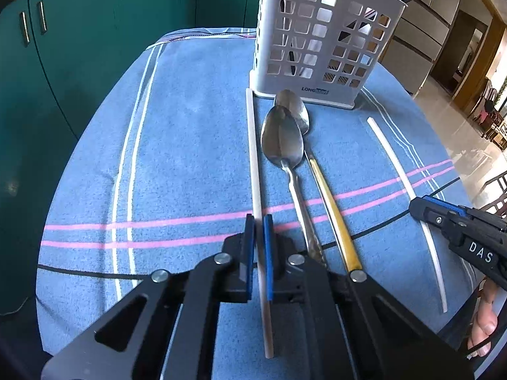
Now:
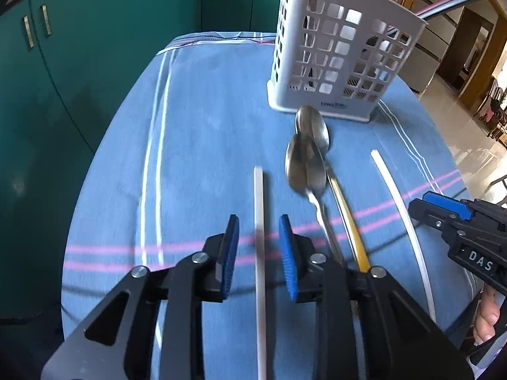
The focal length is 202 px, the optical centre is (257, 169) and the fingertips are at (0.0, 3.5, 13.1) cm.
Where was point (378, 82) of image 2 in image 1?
[360, 66]
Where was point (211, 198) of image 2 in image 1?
[184, 175]
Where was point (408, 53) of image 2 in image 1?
[389, 36]
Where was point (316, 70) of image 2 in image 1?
[295, 53]
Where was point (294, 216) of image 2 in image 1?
[269, 195]
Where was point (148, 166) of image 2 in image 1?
[126, 147]
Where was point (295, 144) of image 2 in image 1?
[271, 120]
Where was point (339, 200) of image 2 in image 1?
[318, 181]
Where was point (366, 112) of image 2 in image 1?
[351, 99]
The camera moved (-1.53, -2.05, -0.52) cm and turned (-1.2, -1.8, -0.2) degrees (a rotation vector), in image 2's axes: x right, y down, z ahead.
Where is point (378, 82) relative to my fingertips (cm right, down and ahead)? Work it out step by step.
In image 1: (360, 66)
Lens distortion: too large to triangulate
Estimated depth ~ 18.0 cm
Right of the camera ~ 13.4 cm
Down from the camera ~ -9.7 cm
From the fingertips = (right, down, depth) - fingertips = (13.4, -9.7, 18.0) - (0.0, 3.5, 13.1) = (13.4, -13.2, 4.9) cm
Between the fingers? no
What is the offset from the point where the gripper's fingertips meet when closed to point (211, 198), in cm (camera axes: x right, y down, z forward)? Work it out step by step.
In image 1: (184, 175)
Lens distortion: small
Without the rotation = (184, 175) rotated by (1.2, 1.8, 0.2) degrees = (191, 170)
Parallax in y = 170 - 198 = -28 px
Pixels from centre = 170 - 169 = 1 px
Depth = (focal length * move down - pixels from centre * move ahead) / parallax = (202 * (-2.05) - 1 * (-0.52)) / (-28) = (-414.1 - (-0.52)) / (-28) = -413.58 / (-28) = 14.8 cm
Right of the camera = (x - centre x) * depth / focal length = (211 - 257) * 14.8 / 202 = -3.4 cm
Down from the camera = (y - centre y) * depth / focal length = (198 - 169) * 14.8 / 202 = 2.1 cm
From the fingertips = (right, down, depth) - fingertips = (-3.4, 2.1, 14.8) - (0.0, 3.5, 13.1) = (-3.4, -1.4, 1.7) cm
Between the fingers? no
